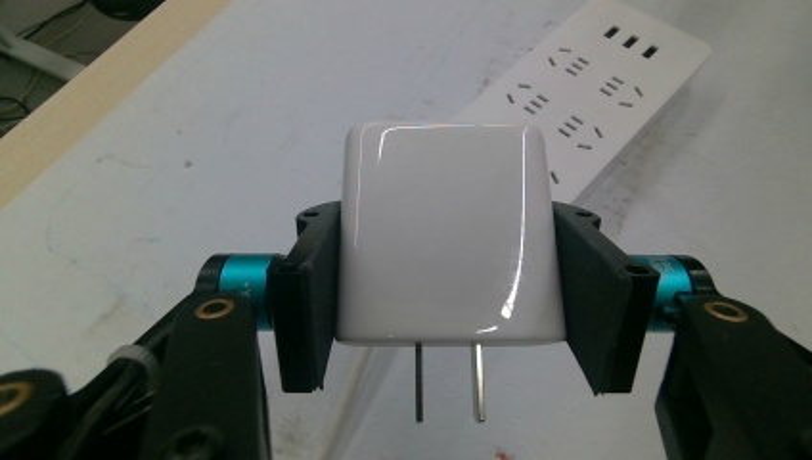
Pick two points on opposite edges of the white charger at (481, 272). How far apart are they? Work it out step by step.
Actual span ≈ 4.9 cm
Opposite edges: (342, 270), (559, 274)
Apparent span = √((559 - 342)² + (274 - 270)²) = 217 px
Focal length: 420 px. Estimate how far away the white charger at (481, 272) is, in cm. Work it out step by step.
Distance from the camera = focal length · actual span / apparent span = 420 · 4.9 / 217 = 9.5 cm
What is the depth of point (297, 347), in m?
0.079
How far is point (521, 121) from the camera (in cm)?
24.9
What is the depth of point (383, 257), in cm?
9.4
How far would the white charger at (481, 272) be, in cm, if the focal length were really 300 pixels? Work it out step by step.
Distance from the camera = focal length · actual span / apparent span = 300 · 4.9 / 217 = 6.8 cm
